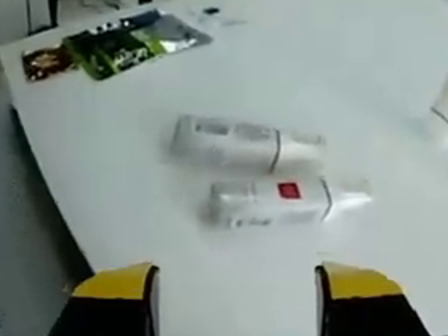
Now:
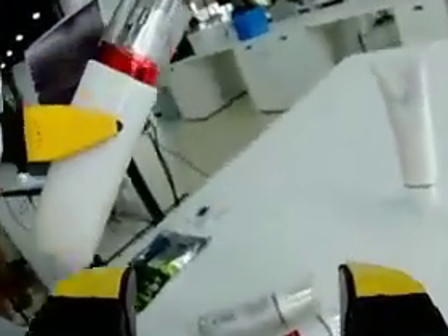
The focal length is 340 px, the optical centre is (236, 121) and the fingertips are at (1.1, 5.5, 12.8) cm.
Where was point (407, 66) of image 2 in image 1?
out of view
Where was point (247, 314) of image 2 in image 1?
[240, 136]
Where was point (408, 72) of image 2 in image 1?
out of view
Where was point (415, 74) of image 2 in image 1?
out of view
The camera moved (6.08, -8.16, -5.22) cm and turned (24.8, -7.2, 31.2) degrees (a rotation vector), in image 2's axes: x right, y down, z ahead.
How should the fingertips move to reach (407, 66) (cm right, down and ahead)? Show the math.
Same point in image 1: out of view, so can't triangulate
Depth ~ 30.9 cm
Right of the camera ~ 17.2 cm
Down from the camera ~ -5.5 cm
From the fingertips = (right, down, depth) - fingertips = (17.2, -5.5, 30.9) - (1.1, 5.5, 12.8) = (16.1, -11.0, 18.1) cm
Between the fingers? no
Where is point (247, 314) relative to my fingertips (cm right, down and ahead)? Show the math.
Same point in image 1: (240, 136)
Lens distortion: significant, but it mostly cancels in the depth
Without the rotation = (240, 136) rotated by (-24.8, 7.2, -31.2) degrees = (336, 272)
Shift in x = 336 - 247 = 89 px
Pixels from centre = 336 - 236 = 100 px
Depth = (focal length * move right - pixels from centre * move ahead) / shift = (340 * 6.08 - 100 * (-5.22)) / 89 = (2067.2 - (-522)) / 89 = 2589.2 / 89 = 29.1 cm
Right of the camera ~ 1.0 cm
Down from the camera ~ 18.8 cm
From the fingertips = (right, down, depth) - fingertips = (1.0, 18.8, 29.1) - (1.1, 5.5, 12.8) = (-0.1, 13.3, 16.3) cm
Between the fingers? no
